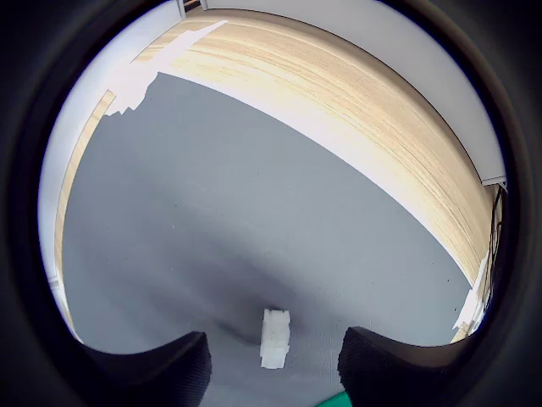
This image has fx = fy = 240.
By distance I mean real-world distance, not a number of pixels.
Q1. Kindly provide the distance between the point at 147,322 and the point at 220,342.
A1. 4.8 cm

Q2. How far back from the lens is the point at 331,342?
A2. 10.6 cm

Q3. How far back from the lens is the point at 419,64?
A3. 8.5 cm

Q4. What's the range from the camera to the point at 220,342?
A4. 10.5 cm

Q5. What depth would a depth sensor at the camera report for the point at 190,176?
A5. 11.2 cm

